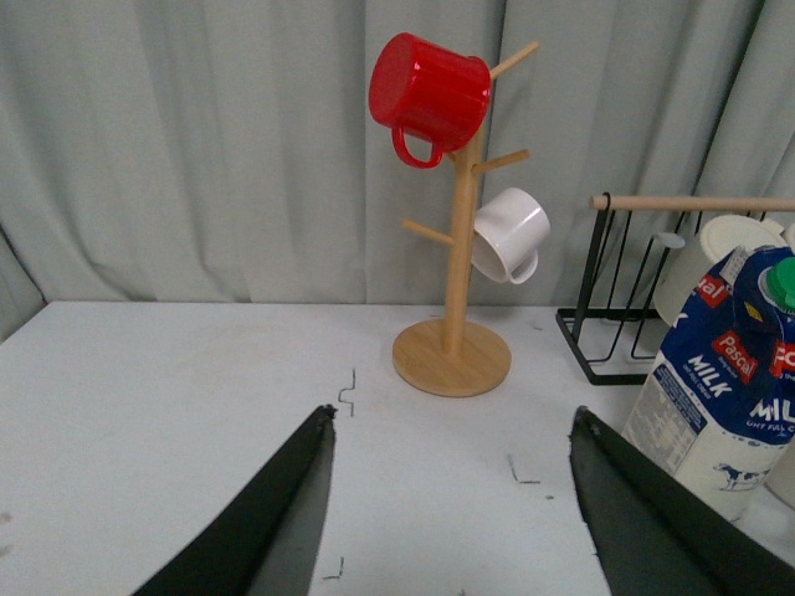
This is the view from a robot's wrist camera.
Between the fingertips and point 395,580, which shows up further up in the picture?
The fingertips are further up in the picture.
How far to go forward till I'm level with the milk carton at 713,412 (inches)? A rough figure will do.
The milk carton at 713,412 is 6 in ahead.
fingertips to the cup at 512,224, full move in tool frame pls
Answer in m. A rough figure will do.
It's 0.10 m right, 0.09 m down and 0.36 m forward in the gripper's frame.
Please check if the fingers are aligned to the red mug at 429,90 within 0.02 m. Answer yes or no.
no
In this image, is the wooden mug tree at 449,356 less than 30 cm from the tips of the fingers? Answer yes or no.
no
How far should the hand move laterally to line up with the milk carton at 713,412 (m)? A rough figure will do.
0.19 m right or so.
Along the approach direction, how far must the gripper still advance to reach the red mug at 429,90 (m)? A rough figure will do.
0.29 m forward.
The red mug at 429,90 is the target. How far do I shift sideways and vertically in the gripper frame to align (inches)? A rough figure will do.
Shift 1 in right and 1 in up.
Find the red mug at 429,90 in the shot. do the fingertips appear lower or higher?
In the shot, the fingertips appear lower than the red mug at 429,90.
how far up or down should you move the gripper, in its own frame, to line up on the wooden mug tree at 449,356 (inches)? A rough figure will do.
Go 9 in down.
